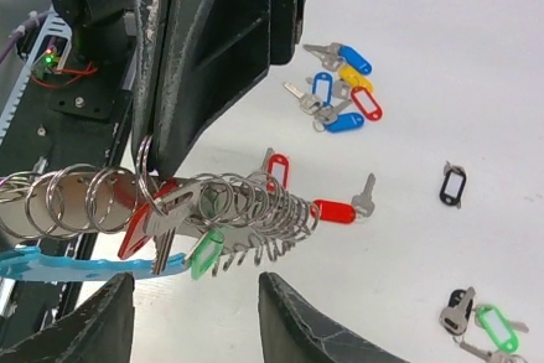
Operator: Does the end effector need a leftward or rightward shift to align with the red tag at pixel (135, 238)?
Robot: Left
Operator: Give the horizontal offset in the image from the fingertips to the green-tagged key at pixel (491, 319).
Robot: Right 28.4 centimeters
Operator: How far does the TCP still need to travel forward to reach the level of the green-tagged key at pixel (491, 319)?
Robot: Roughly 14.3 centimeters
Operator: how far in front of the tool tip is the red tag at pixel (135, 238), along the approach
Robot: Roughly 2.3 centimeters
